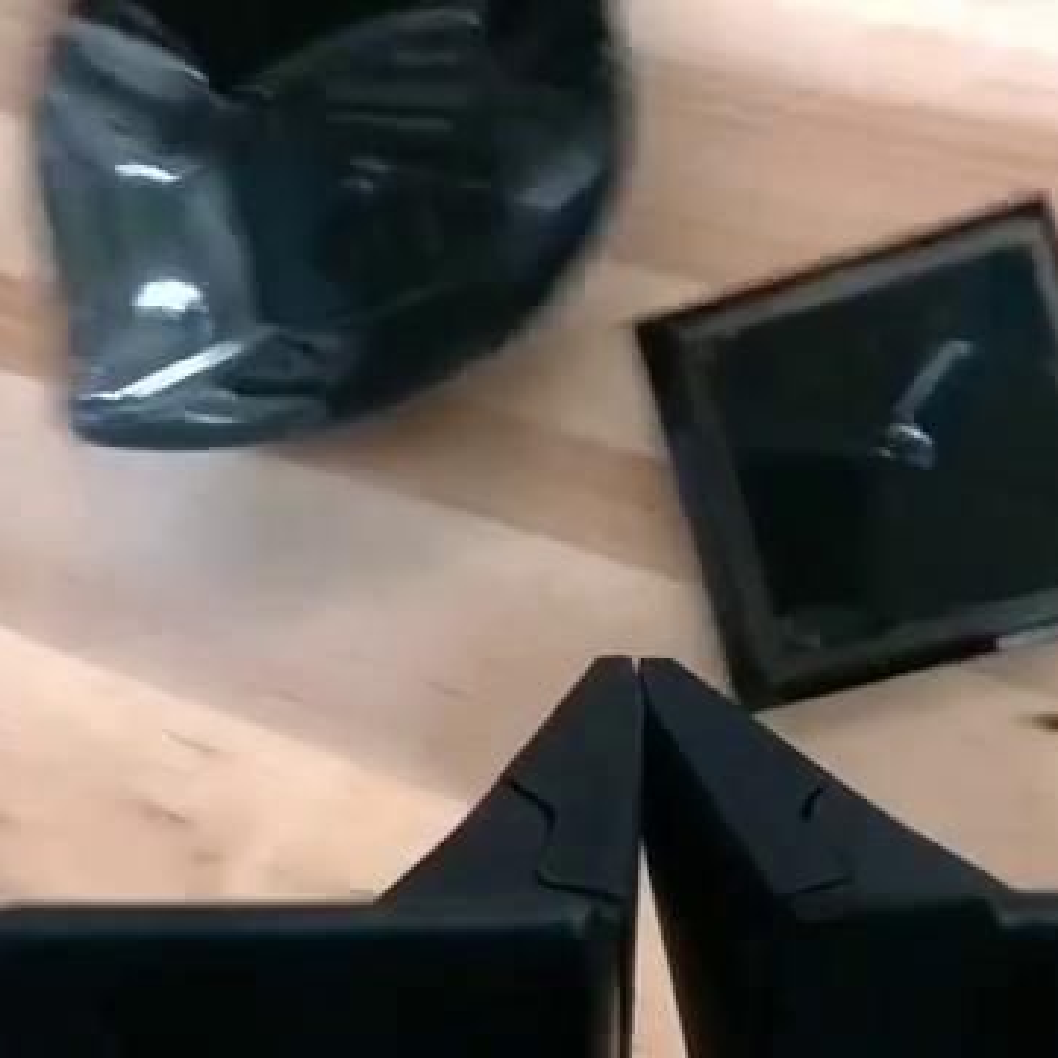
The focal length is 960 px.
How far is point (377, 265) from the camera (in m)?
0.134
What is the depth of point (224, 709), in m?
0.159
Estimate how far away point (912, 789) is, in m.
0.138
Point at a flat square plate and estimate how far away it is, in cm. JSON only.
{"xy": [912, 442], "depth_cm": 13.9}
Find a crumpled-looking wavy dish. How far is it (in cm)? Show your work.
Location: (318, 201)
Edges: (48, 224), (601, 224)
Size in the image = 601 − 48 = 553 px
Physical size ≈ 8.2 cm
Distance = focal length × physical size ÷ size in the image = 960 × 8.2 ÷ 553 = 14.2 cm
